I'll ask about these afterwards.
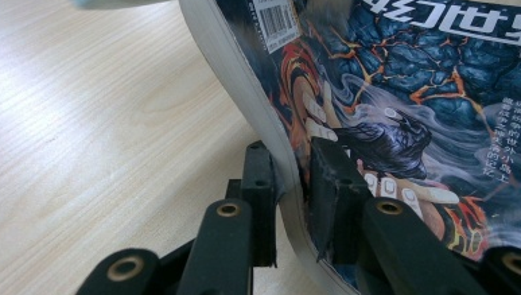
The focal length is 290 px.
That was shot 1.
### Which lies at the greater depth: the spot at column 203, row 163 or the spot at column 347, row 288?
The spot at column 203, row 163.

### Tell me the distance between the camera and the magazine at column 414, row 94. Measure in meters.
0.175 m.

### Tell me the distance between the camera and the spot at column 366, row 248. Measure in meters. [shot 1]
0.070 m.

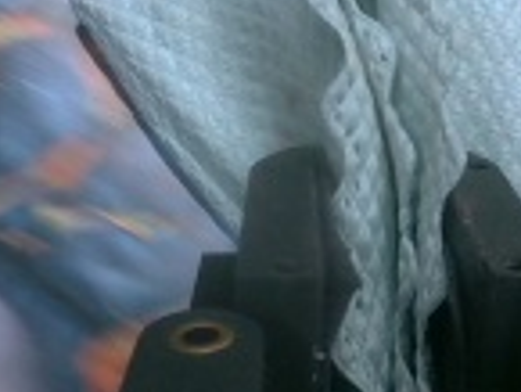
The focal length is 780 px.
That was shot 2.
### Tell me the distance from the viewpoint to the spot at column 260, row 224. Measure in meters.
0.080 m.

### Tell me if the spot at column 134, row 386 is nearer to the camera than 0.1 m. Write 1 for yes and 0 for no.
1

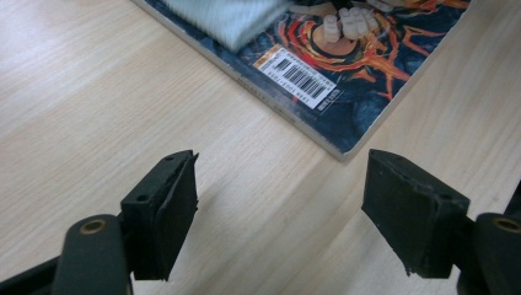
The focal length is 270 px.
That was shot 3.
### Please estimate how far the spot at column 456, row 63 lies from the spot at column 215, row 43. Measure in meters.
0.136 m.

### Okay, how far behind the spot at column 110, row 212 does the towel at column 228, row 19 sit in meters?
0.027 m.

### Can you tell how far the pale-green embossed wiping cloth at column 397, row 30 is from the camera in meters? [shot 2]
0.090 m.

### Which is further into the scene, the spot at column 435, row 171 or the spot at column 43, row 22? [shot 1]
The spot at column 43, row 22.

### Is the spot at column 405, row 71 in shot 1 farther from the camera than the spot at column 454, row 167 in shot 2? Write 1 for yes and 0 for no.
1

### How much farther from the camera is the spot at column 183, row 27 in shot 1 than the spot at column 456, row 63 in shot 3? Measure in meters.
0.124 m.

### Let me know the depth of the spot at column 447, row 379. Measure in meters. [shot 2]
0.080 m.

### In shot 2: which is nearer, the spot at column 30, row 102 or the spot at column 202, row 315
The spot at column 202, row 315.

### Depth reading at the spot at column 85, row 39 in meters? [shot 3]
0.151 m.

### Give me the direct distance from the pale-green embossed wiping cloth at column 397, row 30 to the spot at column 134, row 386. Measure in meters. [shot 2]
0.051 m.

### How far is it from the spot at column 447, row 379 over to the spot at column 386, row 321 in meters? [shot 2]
0.009 m.

